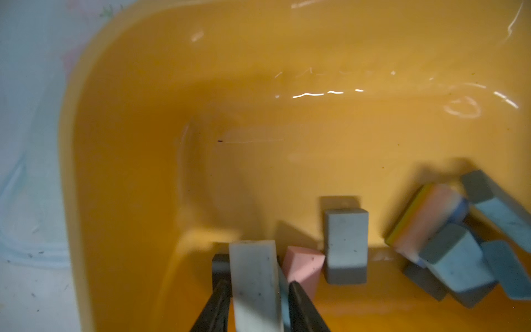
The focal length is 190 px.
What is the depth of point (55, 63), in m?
0.124
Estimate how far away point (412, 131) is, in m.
0.115
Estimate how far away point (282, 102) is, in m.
0.113
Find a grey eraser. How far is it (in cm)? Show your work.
Pixel: (345, 223)
Opposite edges: (346, 209), (346, 284)
Span in the image = 284 − 209 = 75 px
Physical span ≈ 4.4 cm
Depth = focal length × physical span ÷ span in the image = 190 × 4.4 ÷ 75 = 11.1 cm
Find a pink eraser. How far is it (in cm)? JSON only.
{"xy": [303, 262], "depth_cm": 11.3}
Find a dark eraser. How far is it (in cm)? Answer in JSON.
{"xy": [419, 274], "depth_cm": 11.6}
